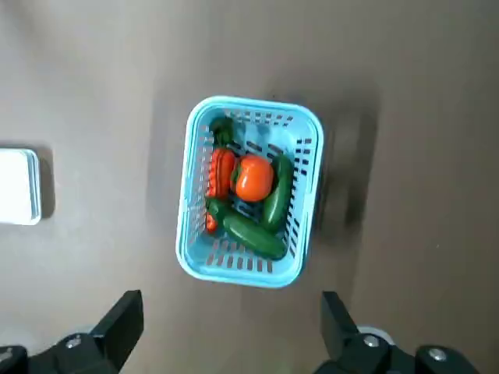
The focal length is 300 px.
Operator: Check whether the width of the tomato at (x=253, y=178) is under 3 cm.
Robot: no
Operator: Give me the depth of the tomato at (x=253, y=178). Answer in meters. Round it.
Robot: 0.52 m
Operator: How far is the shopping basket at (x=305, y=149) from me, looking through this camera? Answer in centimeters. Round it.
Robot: 49 cm
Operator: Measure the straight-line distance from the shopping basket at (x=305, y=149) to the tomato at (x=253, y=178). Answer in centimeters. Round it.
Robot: 10 cm
